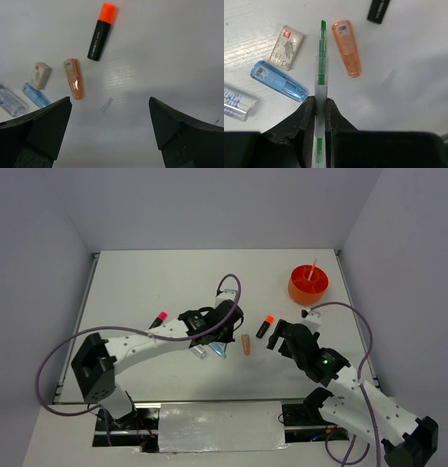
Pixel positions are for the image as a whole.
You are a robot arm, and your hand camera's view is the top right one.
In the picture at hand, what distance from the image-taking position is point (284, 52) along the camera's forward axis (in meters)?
0.245

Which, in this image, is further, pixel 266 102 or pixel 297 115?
pixel 266 102

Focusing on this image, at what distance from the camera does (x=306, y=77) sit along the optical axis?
0.274m

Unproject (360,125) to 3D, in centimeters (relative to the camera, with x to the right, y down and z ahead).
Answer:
(4.0, 6.9, 31.0)

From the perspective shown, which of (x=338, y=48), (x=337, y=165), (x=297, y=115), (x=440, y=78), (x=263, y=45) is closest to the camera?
(x=337, y=165)

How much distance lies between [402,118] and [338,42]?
17.4 cm

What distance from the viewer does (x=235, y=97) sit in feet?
0.777

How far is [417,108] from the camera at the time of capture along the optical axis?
32.8cm

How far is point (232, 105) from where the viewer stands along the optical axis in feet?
0.769

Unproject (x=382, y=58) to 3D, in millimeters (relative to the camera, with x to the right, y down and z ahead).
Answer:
(73, -40, 295)

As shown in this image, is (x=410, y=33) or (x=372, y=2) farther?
(x=410, y=33)

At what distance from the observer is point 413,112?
0.327 m

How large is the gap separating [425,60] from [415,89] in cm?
5.0

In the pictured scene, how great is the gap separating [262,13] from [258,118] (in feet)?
0.488

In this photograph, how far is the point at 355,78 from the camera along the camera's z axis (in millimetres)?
292

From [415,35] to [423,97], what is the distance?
0.107 m

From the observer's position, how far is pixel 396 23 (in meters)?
0.289

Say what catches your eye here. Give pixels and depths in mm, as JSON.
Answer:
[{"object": "blue clip", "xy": [279, 81], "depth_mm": 254}, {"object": "thin green pen", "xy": [322, 61], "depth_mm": 134}]
